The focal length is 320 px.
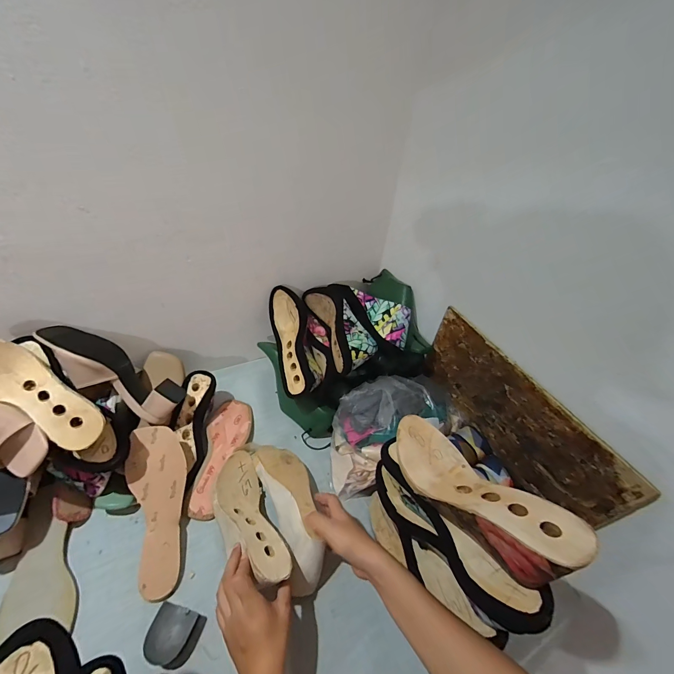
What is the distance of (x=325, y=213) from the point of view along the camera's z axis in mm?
692

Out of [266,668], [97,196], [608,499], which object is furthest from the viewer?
[97,196]

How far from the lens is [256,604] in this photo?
37.8 centimetres

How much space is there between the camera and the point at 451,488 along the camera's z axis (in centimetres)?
37.2

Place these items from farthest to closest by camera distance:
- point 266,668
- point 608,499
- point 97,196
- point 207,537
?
point 207,537 > point 97,196 > point 608,499 > point 266,668

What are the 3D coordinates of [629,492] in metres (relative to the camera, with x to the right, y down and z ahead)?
(0.359, 0.191, 0.398)

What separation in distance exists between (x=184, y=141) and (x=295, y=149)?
20.2cm

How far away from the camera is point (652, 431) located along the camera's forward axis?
376mm

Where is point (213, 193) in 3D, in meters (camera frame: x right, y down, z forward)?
(-0.216, -0.252, 0.566)

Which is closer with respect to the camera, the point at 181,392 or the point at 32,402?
the point at 32,402

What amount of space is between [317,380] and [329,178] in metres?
0.411

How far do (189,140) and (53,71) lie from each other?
0.537 ft

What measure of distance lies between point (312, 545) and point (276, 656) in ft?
0.390

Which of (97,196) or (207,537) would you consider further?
(207,537)

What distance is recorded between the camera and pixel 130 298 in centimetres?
57.5

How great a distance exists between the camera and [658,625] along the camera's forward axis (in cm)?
41.1

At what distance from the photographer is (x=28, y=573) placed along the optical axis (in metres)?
0.461

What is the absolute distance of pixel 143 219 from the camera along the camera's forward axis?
1.707 feet

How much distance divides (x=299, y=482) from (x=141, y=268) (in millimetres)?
459

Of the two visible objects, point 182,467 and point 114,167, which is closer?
point 114,167

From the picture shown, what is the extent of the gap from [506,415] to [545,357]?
11.6 centimetres

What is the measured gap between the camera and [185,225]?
561 mm

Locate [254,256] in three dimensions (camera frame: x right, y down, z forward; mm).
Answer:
(-165, -161, 647)
